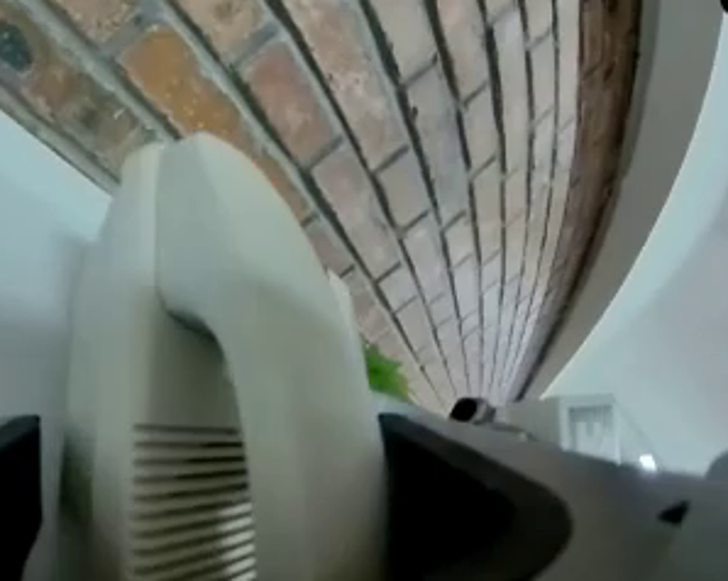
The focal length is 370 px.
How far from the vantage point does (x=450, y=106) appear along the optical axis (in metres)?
0.363

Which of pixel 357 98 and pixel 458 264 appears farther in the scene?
pixel 458 264

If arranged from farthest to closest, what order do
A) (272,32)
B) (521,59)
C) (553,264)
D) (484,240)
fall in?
(553,264) → (484,240) → (521,59) → (272,32)

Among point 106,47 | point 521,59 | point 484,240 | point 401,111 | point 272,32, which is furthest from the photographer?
point 484,240

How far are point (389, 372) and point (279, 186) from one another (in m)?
0.183

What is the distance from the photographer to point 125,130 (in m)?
0.197

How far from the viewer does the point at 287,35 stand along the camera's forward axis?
8.64 inches

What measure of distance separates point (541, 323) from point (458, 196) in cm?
102.9

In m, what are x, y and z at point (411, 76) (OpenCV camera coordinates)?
(0.052, -0.184, 0.309)

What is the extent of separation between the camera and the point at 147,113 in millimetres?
198

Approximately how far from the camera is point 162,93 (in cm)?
19.6

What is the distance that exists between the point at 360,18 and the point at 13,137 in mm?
260

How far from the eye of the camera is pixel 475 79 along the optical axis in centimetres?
35.7

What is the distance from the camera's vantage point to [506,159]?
0.492m

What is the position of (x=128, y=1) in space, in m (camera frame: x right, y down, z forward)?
(-0.122, -0.170, 0.143)

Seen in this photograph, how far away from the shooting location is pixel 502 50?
0.350m

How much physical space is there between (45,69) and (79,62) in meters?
0.022

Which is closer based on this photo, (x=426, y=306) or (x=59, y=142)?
(x=59, y=142)

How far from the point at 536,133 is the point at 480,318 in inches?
19.15

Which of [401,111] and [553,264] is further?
[553,264]

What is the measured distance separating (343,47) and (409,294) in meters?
0.407

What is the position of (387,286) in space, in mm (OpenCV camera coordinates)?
(33, -5, 548)

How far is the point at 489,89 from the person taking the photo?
1.244ft
